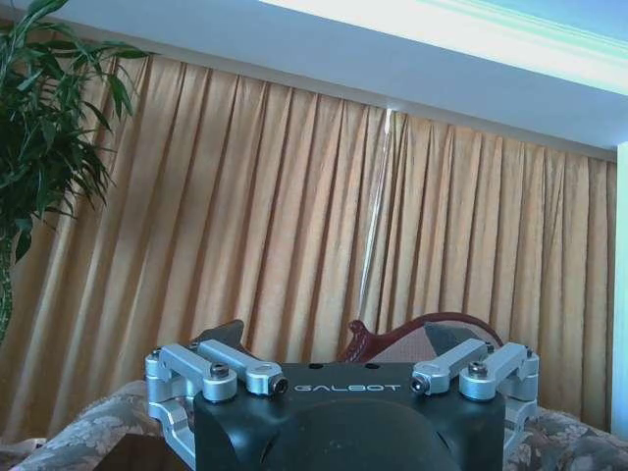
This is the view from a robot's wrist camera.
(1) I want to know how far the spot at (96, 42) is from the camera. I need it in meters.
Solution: ~2.151m
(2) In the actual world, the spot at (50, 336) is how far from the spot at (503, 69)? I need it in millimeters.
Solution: ~2704mm
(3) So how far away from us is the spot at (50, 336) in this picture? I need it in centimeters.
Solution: ~206.9cm
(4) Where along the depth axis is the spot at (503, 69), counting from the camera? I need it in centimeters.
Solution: ~185.3cm
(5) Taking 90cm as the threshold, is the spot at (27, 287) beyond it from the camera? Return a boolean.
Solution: true
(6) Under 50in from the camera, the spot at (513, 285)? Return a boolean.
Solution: false
